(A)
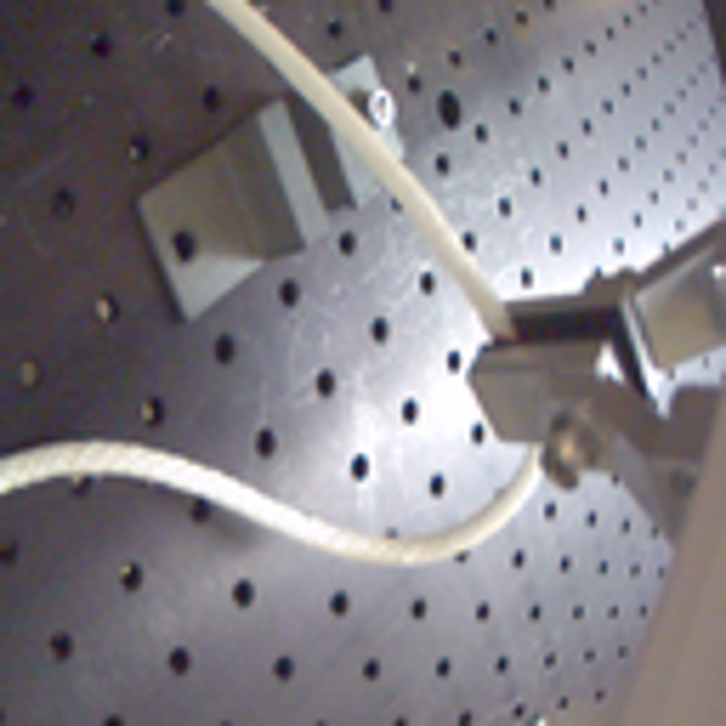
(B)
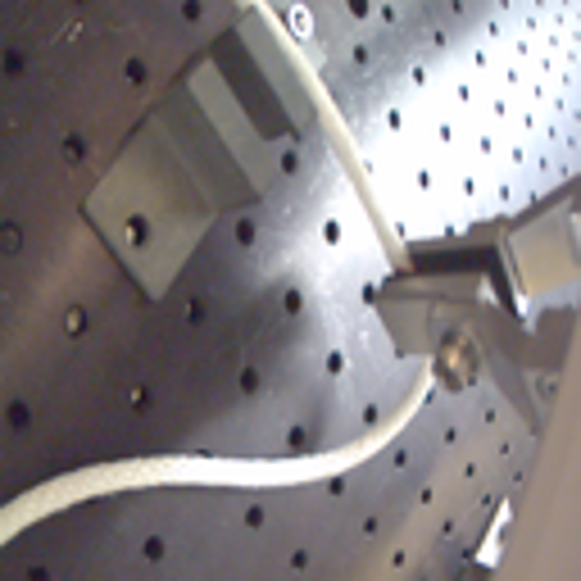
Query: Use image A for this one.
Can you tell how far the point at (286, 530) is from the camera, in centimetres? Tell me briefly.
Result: It's 15.8cm away.
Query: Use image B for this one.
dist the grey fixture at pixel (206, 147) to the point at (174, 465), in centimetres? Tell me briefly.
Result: The distance is about 6.6cm.
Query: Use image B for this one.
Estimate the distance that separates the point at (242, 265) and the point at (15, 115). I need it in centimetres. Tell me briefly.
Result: Close to 7.4cm.
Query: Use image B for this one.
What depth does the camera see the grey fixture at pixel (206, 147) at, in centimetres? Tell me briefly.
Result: About 11.6cm.
